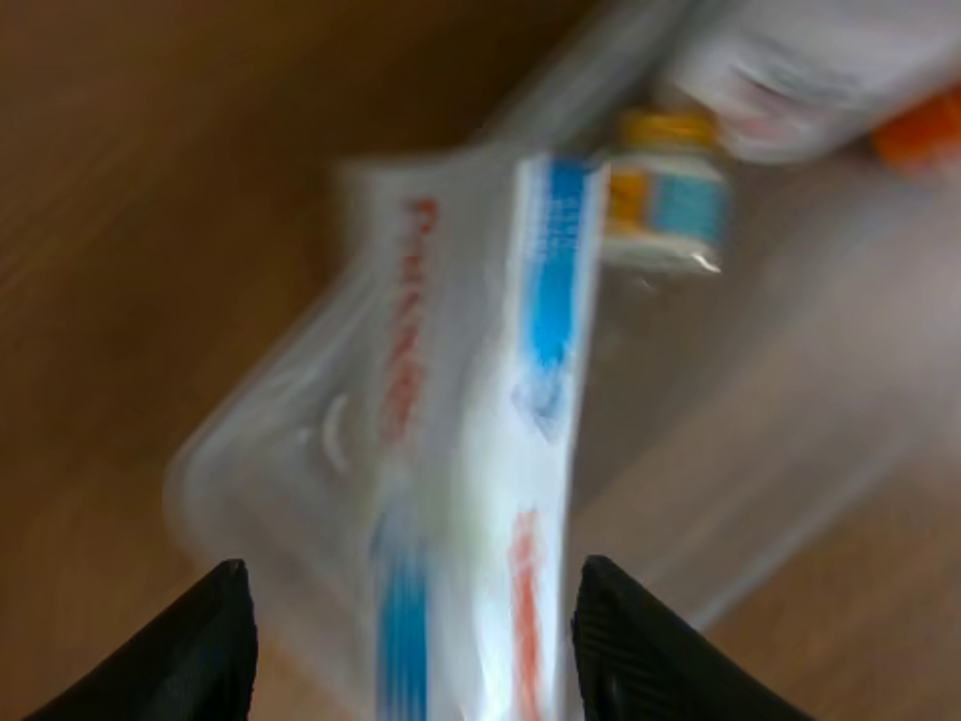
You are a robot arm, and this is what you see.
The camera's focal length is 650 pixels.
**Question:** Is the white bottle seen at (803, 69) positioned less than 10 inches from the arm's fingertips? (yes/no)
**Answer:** Yes.

